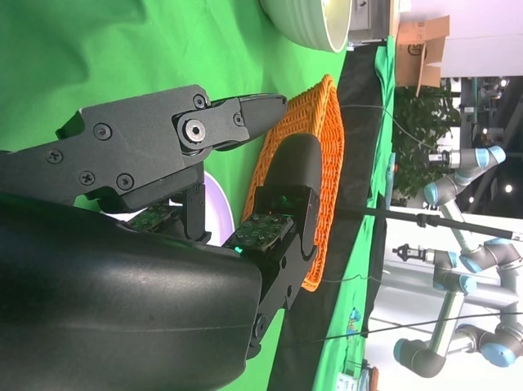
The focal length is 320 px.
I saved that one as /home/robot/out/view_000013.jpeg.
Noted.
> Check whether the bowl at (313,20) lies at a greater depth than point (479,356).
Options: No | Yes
No
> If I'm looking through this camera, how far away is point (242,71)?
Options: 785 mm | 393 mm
393 mm
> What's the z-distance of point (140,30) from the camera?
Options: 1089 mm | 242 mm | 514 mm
242 mm
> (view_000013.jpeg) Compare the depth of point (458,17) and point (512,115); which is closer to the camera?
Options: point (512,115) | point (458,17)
point (458,17)
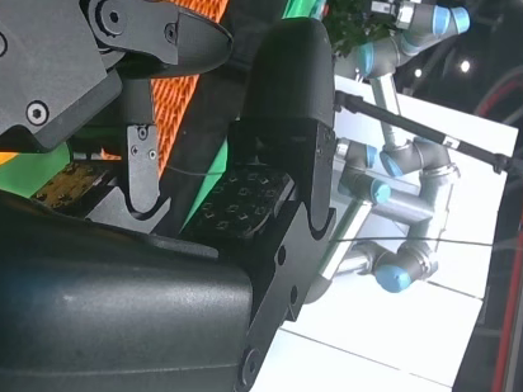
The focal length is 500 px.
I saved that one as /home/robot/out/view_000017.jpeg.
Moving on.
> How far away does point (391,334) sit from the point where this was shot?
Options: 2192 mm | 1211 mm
2192 mm
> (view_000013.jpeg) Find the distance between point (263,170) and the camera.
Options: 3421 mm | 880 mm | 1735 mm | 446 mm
446 mm
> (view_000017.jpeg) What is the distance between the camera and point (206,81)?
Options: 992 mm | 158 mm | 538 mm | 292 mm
992 mm
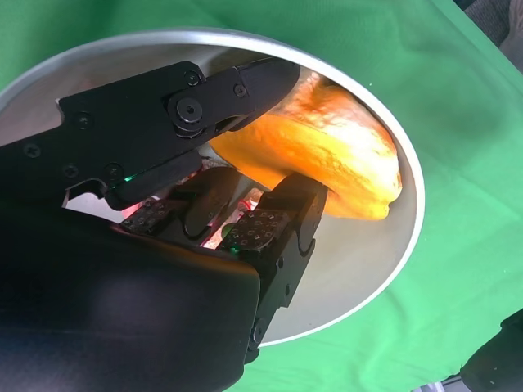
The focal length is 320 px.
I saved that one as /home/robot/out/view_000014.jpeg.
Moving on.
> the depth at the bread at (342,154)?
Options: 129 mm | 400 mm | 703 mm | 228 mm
129 mm
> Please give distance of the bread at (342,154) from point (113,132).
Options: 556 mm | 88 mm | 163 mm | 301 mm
88 mm
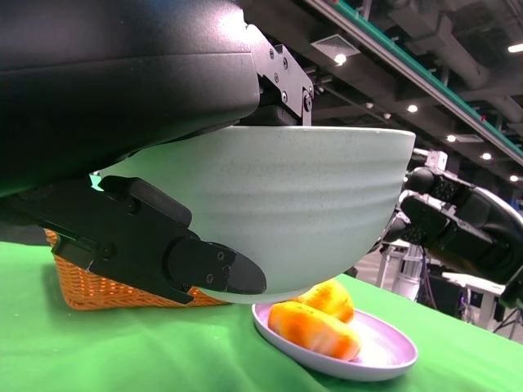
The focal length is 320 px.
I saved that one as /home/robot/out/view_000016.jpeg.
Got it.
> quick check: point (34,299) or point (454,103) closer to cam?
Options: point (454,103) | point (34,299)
point (34,299)
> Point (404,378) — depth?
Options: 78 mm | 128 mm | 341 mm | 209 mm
341 mm
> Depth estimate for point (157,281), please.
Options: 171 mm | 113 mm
113 mm
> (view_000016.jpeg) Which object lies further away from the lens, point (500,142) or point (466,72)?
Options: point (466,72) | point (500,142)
point (500,142)
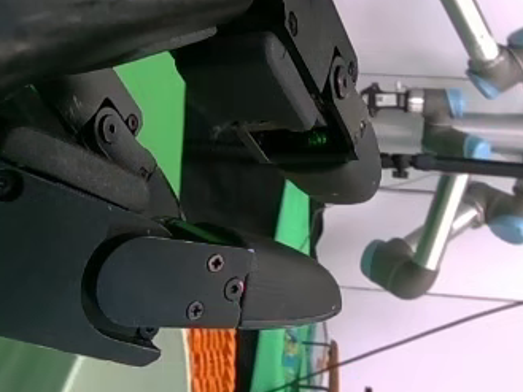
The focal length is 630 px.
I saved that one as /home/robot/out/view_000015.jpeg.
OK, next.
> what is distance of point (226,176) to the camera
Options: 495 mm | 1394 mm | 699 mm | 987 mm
987 mm
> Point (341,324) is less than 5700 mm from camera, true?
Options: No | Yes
Yes
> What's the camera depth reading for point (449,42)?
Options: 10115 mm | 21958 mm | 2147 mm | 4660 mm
2147 mm
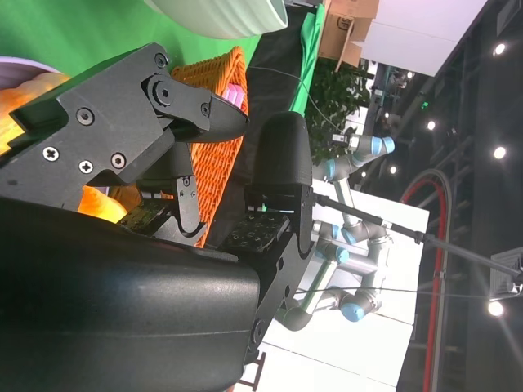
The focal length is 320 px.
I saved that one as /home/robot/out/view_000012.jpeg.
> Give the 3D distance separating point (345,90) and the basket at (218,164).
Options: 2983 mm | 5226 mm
5226 mm
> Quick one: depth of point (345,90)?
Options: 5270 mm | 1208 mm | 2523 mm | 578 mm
5270 mm
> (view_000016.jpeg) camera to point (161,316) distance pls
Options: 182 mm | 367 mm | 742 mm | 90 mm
367 mm
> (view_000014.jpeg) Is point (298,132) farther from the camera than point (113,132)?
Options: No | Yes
Yes
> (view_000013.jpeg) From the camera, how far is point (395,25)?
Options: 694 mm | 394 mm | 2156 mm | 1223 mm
2156 mm
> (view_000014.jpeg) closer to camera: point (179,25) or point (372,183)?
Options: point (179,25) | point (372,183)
point (372,183)
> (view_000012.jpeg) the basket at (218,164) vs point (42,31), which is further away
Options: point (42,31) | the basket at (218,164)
the basket at (218,164)
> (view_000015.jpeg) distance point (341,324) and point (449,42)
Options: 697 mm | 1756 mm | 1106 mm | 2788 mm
1106 mm
